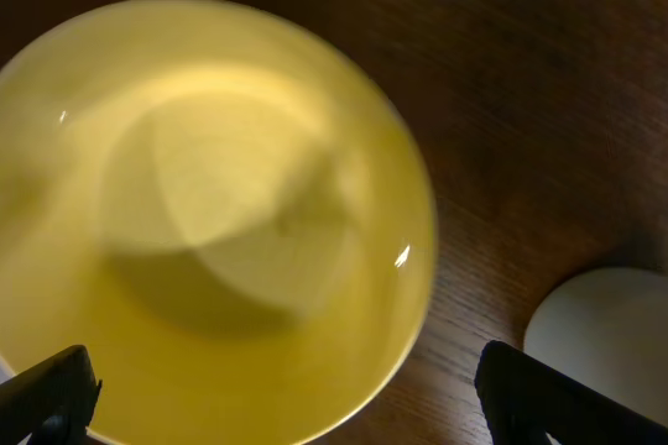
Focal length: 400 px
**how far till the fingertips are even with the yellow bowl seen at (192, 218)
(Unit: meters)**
0.058 m or so.

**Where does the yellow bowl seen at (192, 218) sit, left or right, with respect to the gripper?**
The answer is left.

